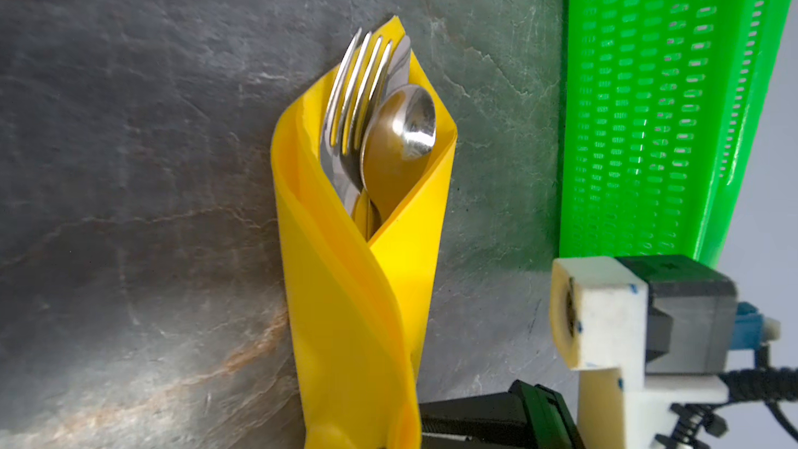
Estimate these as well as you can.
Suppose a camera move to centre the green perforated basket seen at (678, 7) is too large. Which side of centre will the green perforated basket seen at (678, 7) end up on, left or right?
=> left
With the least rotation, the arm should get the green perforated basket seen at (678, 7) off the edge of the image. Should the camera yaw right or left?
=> left
